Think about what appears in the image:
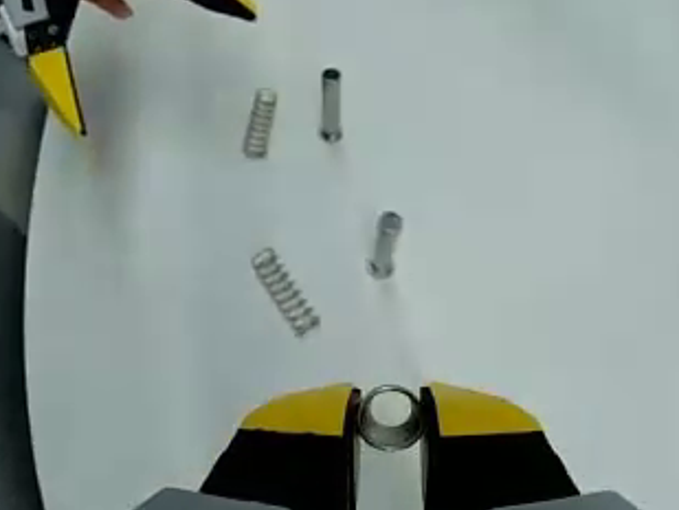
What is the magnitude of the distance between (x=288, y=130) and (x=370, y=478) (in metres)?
0.23

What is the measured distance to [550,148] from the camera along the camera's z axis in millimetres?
314

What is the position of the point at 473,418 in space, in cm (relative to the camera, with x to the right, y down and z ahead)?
(2.8, 3.6, 9.4)

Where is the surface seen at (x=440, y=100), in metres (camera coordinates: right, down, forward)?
(0.075, -0.115, 0.329)

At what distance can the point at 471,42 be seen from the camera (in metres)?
0.36

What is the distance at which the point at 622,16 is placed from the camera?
39.1cm

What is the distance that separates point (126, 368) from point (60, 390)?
0.05m

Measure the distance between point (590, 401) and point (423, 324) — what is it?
0.11 m

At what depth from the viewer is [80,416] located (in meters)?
0.23

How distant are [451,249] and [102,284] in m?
0.22

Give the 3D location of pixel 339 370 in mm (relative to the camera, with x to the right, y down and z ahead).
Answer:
(-1, 64, 251)

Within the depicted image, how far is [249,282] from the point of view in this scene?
27.0 centimetres

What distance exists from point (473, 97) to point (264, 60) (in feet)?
0.55

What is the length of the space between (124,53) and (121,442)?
30.9cm

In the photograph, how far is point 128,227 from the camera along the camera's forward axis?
0.927ft

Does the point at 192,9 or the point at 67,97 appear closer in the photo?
the point at 67,97

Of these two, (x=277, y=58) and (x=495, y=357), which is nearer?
(x=495, y=357)

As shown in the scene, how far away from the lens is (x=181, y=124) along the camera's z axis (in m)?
0.32

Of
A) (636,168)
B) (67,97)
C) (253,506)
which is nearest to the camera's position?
(253,506)

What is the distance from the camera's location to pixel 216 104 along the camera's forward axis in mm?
324

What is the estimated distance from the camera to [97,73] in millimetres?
337

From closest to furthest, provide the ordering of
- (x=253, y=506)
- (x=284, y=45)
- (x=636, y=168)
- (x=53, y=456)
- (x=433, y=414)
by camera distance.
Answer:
(x=253, y=506) → (x=433, y=414) → (x=53, y=456) → (x=636, y=168) → (x=284, y=45)
